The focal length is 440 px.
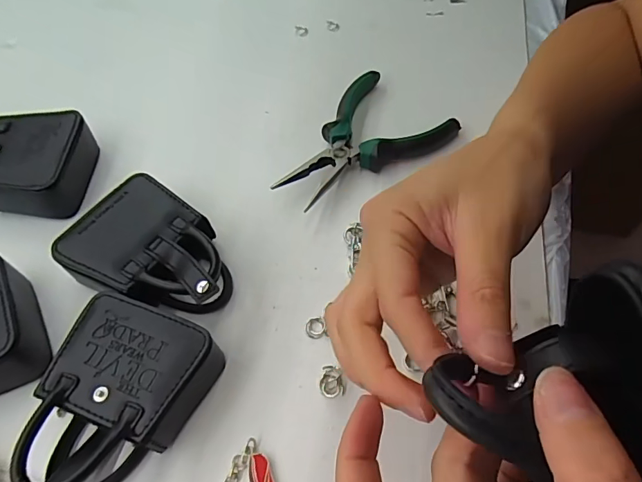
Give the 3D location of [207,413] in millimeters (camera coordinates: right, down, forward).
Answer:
(-64, 98, 256)

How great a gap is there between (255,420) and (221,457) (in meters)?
0.03

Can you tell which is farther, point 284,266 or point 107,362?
point 284,266

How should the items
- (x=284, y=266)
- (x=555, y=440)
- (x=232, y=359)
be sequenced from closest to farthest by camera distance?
(x=555, y=440)
(x=232, y=359)
(x=284, y=266)

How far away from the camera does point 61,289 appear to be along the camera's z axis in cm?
30.7

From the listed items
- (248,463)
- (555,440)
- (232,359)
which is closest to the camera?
(555,440)

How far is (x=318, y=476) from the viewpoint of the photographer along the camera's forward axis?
23.4 cm

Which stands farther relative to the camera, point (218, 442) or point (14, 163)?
point (14, 163)

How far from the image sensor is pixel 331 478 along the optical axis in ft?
0.76

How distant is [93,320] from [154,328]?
0.112 ft

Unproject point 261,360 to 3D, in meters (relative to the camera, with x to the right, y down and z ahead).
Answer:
(-0.036, 0.073, 0.274)

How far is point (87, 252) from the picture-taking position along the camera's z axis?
27.6 centimetres

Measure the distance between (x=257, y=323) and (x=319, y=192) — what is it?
4.01 inches

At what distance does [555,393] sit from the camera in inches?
4.31

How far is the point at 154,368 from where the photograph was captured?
23.5cm

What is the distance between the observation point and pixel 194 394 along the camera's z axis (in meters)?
0.25

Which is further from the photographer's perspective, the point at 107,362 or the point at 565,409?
the point at 107,362

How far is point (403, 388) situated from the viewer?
0.16 m

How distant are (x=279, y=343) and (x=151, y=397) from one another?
3.12 inches

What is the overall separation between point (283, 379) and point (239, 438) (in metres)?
0.04

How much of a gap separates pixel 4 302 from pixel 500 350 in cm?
26.3

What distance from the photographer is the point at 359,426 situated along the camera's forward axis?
0.509 ft

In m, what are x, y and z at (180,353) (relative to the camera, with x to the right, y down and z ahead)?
(-0.074, 0.060, 0.239)
